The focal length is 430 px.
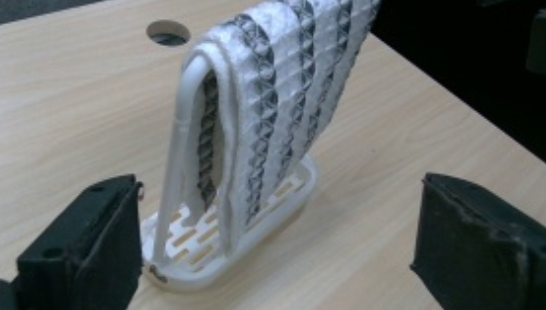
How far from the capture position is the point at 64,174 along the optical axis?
32.9cm

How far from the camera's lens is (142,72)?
1.404 feet

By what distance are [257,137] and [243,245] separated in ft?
0.435

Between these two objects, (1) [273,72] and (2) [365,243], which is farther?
(2) [365,243]

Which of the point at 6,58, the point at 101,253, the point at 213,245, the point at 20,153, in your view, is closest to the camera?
the point at 101,253

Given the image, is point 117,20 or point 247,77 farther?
point 117,20

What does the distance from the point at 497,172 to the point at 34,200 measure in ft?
1.463

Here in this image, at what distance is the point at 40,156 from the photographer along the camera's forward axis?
334 millimetres

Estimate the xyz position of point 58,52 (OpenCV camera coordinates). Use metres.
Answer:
(-0.214, -0.102, 0.415)

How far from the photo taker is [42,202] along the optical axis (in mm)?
310

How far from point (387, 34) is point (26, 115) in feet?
2.991

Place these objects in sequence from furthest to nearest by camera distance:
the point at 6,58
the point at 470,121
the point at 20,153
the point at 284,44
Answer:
the point at 470,121, the point at 6,58, the point at 20,153, the point at 284,44

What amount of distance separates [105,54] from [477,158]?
40.8cm

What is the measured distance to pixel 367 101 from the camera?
489mm

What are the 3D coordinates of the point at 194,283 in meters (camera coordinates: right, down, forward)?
(-0.053, 0.086, 0.283)

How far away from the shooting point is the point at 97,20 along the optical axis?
0.462m

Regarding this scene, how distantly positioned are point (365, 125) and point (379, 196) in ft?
0.299

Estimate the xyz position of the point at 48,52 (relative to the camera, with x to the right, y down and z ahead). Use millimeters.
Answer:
(-222, -101, 412)

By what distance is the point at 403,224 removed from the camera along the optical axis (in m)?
0.391

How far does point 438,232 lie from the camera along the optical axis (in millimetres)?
90

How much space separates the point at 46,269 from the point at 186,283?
0.755 feet

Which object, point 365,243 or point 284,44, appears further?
point 365,243

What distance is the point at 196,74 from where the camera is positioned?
162 mm
